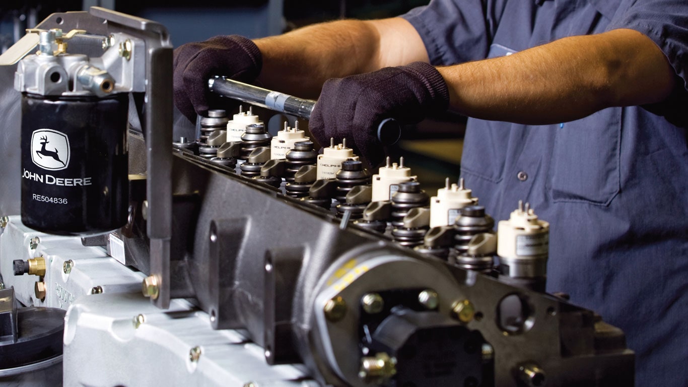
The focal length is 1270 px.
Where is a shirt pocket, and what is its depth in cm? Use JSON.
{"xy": [588, 159], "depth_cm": 161.7}
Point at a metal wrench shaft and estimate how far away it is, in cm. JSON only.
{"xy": [287, 104], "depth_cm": 133.3}
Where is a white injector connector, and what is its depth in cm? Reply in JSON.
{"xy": [524, 244], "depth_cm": 103.7}
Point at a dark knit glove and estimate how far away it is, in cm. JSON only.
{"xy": [376, 105], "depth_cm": 127.6}
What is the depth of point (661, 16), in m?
1.48
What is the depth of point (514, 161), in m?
1.76
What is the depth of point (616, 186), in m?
1.59
